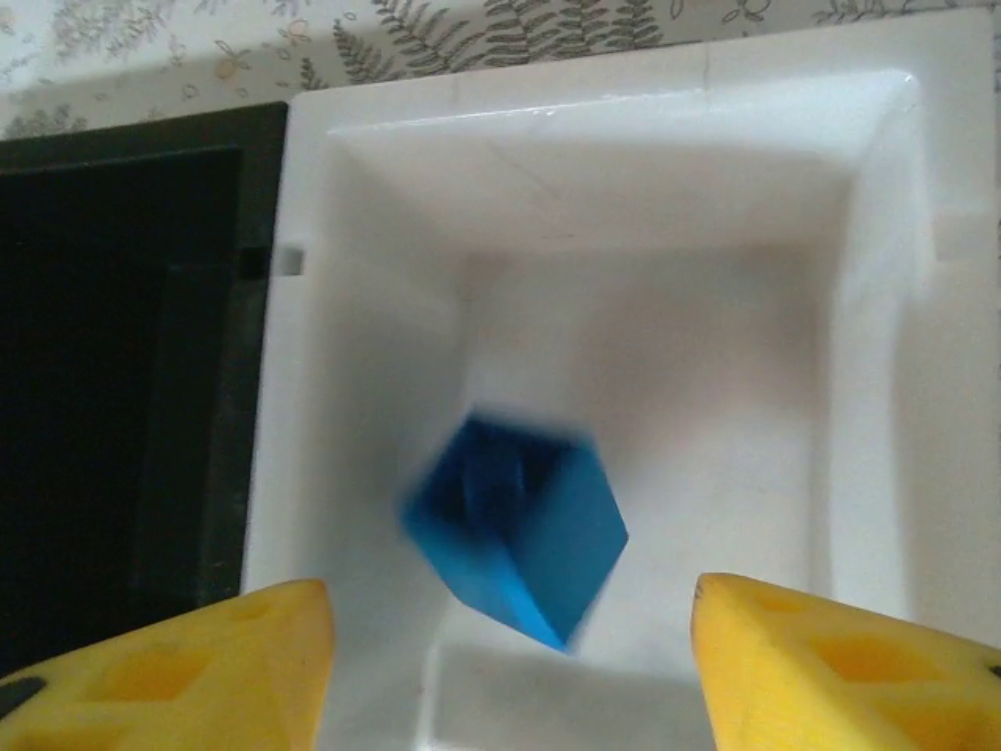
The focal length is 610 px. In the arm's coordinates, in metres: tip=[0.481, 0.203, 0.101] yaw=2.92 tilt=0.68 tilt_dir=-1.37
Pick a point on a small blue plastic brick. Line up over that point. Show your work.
Small blue plastic brick: pixel (516, 534)
Going straight down, the gripper lands at: (561, 575)
Offset right in the picture ≈ -0.007 m
Offset up in the picture ≈ 0.009 m
Picture right, in the arm's axes = (cos(yaw), sin(yaw)) = (cos(2.92), sin(2.92)) = (-0.976, 0.220)
Picture up, in the arm's axes = (-sin(yaw), cos(yaw)) = (-0.220, -0.976)
Move = offset right × picture right + offset up × picture up = -0.007 × (-0.976, 0.220) + 0.009 × (-0.220, -0.976) = (0.005, -0.010) m
New position = tip + move = (0.481, 0.203) + (0.005, -0.010) = (0.486, 0.193) m
Length of the move = √(0.005² + (-0.010)²) = 0.011 m
Lined up before moving (within 0.02 m)? 0.011 < 0.02, so yes
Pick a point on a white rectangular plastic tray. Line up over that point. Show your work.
White rectangular plastic tray: pixel (876, 313)
Going straight down, the gripper lands at: (561, 575)
Offset right in the picture ≈ 0.060 m
Offset up in the picture ≈ 0.046 m
Picture right, in the arm's axes = (cos(yaw), sin(yaw)) = (cos(2.92), sin(2.92)) = (-0.976, 0.220)
Picture up, in the arm's axes = (-sin(yaw), cos(yaw)) = (-0.220, -0.976)
Move = offset right × picture right + offset up × picture up = 0.060 × (-0.976, 0.220) + 0.046 × (-0.220, -0.976) = (-0.069, -0.032) m
New position = tip + move = (0.481, 0.203) + (-0.069, -0.032) = (0.412, 0.171) m
Length of the move = √((-0.069)² + (-0.032)²) = 0.076 m
Lined up before moving (within 0.02 m)? 0.076 ≥ 0.02, so no
